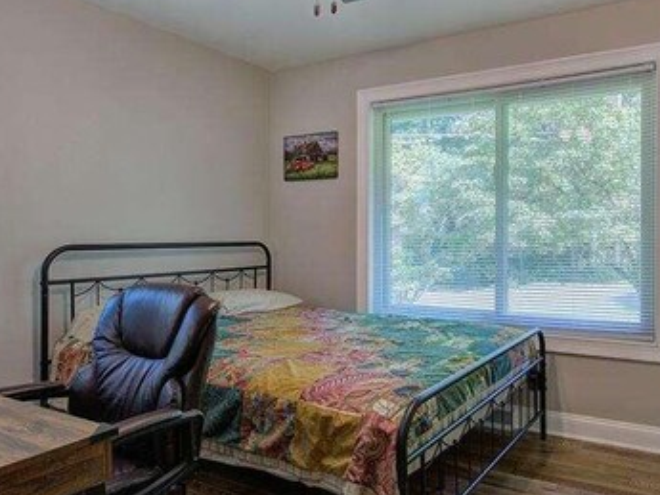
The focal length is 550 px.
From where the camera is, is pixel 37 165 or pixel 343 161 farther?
pixel 343 161

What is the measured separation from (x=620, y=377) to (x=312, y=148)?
262 cm

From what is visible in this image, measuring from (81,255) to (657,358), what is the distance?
3.24m

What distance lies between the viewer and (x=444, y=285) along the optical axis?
361cm

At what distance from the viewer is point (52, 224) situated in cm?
318

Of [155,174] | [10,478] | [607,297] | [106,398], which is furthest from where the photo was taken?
[155,174]

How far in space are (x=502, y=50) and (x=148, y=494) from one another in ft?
9.71

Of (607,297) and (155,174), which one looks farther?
(155,174)

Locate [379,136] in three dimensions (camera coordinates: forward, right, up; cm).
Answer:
(386, 37, 79)

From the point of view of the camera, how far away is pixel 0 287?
298 centimetres

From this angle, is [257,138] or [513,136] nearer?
[513,136]

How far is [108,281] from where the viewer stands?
3412mm

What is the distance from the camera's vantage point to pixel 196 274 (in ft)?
12.8

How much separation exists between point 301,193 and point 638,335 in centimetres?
254

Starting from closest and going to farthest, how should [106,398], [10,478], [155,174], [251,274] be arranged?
[10,478], [106,398], [155,174], [251,274]

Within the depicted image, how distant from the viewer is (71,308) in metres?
3.26

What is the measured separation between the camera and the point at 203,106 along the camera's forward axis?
394 cm

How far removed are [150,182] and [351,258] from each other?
4.61 feet

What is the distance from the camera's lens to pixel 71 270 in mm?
3269

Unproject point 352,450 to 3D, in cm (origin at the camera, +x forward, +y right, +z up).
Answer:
(184, 9, -68)

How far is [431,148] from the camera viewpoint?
3655 mm

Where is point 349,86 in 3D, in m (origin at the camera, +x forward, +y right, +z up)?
(3.95, 0.16, 1.16)

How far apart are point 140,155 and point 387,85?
1.66 meters
